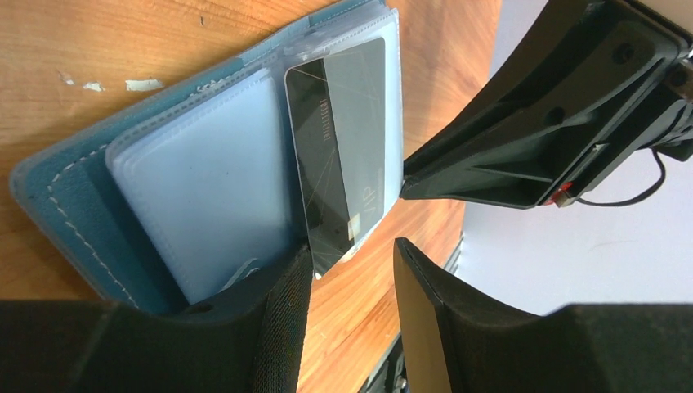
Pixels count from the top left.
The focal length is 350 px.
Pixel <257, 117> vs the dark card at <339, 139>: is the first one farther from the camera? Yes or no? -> no
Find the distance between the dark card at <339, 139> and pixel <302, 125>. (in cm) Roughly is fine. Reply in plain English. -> The estimated distance from pixel <302, 125> to the dark card at <339, 139> is 2 cm.
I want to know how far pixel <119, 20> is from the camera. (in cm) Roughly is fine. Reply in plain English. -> Pixel <119, 20> sits 7 cm from the camera.
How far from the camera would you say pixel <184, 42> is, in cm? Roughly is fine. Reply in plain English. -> Pixel <184, 42> appears at a camera distance of 9 cm.
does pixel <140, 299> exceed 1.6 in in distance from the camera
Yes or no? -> yes
